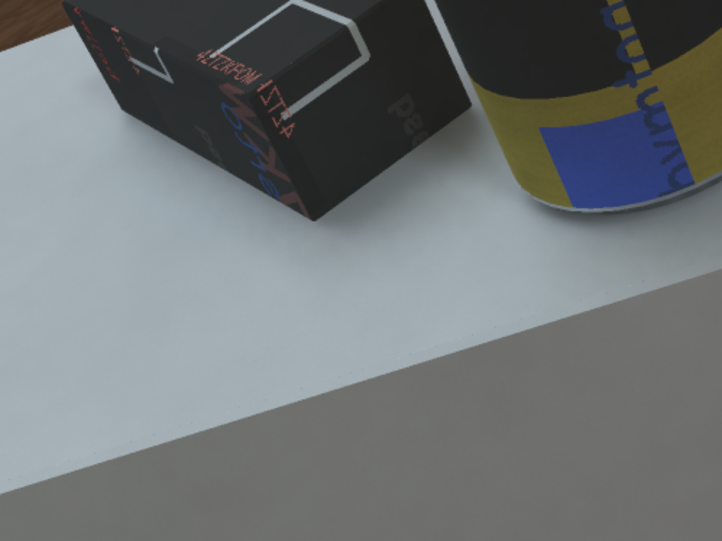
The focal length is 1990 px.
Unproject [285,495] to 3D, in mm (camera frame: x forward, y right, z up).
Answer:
(425, -16, -48)

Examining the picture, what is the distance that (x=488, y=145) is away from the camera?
45.9 cm

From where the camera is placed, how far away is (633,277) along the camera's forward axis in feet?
1.30

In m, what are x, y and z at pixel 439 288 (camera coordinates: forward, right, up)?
(0.421, 0.017, -0.004)

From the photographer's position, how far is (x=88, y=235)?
0.50 m

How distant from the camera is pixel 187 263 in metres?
0.47

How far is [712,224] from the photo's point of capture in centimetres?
39.8

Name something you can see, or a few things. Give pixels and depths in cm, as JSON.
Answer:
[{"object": "box", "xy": [271, 57], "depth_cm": 45.4}]

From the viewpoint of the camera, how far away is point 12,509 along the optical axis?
0.43 metres

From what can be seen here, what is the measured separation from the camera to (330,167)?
460mm

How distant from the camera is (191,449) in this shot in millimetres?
418
